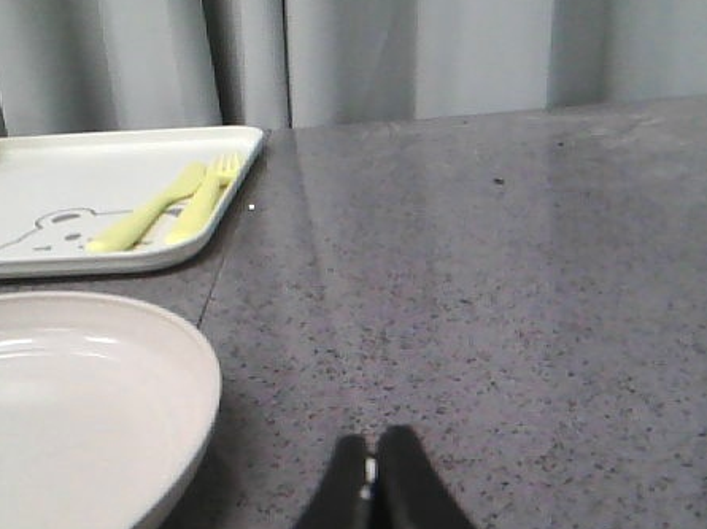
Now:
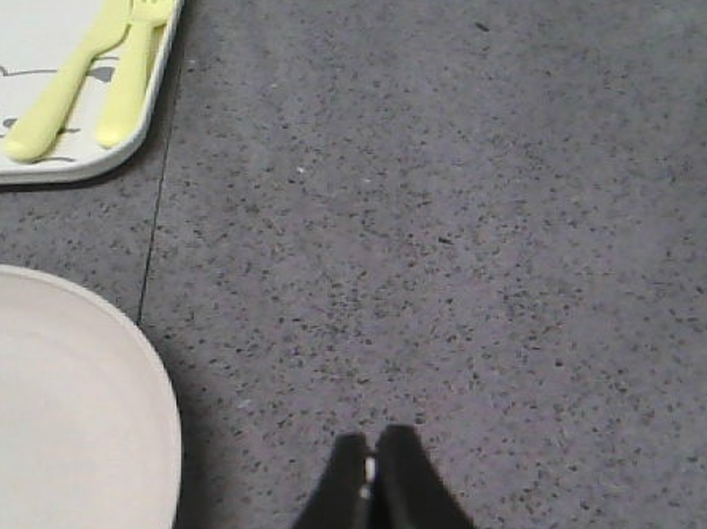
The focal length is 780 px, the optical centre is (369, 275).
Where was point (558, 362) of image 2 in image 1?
[571, 374]
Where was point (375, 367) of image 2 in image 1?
[400, 379]
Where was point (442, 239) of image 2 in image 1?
[463, 300]
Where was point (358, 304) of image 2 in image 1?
[385, 340]
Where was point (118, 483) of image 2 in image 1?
[159, 448]
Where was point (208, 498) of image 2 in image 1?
[241, 466]
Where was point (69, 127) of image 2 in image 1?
[143, 241]
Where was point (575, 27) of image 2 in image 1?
[580, 179]
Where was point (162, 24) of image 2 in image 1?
[228, 182]
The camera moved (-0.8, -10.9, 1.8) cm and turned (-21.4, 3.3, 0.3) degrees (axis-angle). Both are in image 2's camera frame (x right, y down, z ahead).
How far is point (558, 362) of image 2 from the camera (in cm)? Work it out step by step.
Same point in image 1: (571, 374)
Lens distortion: small
With the camera's turn undone = (571, 374) rotated by (21.4, -3.3, -0.3) degrees = (527, 78)
Disparity in y = 78 - 362 = -284 px
Pixels from centre = 78 - 275 = -197 px
Depth = (focal length · move down - pixels from centre · move ahead) / disparity = (780 · (-10.9) - (-197) · 1.8) / (-284) = (-8502 - (-354.6)) / (-284) = -8147.4 / (-284) = 28.7 cm
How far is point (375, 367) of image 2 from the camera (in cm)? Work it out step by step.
Same point in image 1: (400, 379)
Lens distortion: small
With the camera's turn undone = (400, 379) rotated by (21.4, -3.3, -0.3) degrees = (354, 83)
Disparity in y = 83 - 367 = -284 px
Pixels from centre = 83 - 275 = -192 px
Depth = (focal length · move down - pixels from centre · move ahead) / disparity = (780 · (-10.9) - (-192) · 1.8) / (-284) = (-8502 - (-345.6)) / (-284) = -8156.4 / (-284) = 28.7 cm
